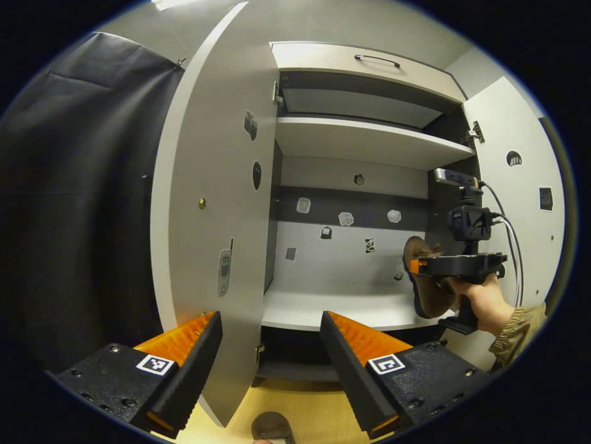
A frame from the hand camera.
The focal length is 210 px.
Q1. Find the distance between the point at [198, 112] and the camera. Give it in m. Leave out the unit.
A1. 0.098

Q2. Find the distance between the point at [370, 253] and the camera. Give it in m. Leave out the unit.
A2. 0.597

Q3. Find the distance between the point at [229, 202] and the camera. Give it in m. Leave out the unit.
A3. 0.165

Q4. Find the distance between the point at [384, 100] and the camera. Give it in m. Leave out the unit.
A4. 0.424

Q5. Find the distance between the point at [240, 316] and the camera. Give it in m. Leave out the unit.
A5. 0.212

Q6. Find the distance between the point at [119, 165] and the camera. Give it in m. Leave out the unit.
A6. 0.412

